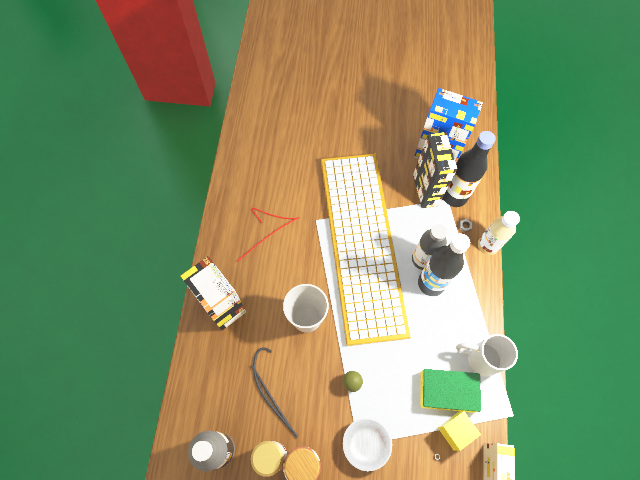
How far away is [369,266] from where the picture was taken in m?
1.05

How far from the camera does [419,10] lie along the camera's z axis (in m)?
1.36

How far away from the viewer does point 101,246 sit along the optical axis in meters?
2.09

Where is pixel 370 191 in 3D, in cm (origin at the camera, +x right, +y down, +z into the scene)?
(11.3, -10.9, 112.2)

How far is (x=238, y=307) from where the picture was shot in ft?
3.20

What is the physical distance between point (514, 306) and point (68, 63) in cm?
235.7

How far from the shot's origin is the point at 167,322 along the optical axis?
6.454 ft

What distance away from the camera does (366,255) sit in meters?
1.06

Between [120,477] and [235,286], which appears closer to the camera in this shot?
[235,286]

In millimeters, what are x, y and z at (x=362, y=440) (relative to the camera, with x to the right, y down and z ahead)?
(80, 376, 936)

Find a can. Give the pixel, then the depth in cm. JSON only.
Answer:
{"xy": [268, 458], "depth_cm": 80.6}

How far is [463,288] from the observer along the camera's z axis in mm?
1055

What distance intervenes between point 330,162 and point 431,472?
2.212ft

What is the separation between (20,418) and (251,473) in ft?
4.42

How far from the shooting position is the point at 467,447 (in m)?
0.94

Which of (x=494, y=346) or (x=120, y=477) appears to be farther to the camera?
(x=120, y=477)

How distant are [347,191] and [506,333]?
46.28 inches

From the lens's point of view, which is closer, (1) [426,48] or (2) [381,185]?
(2) [381,185]
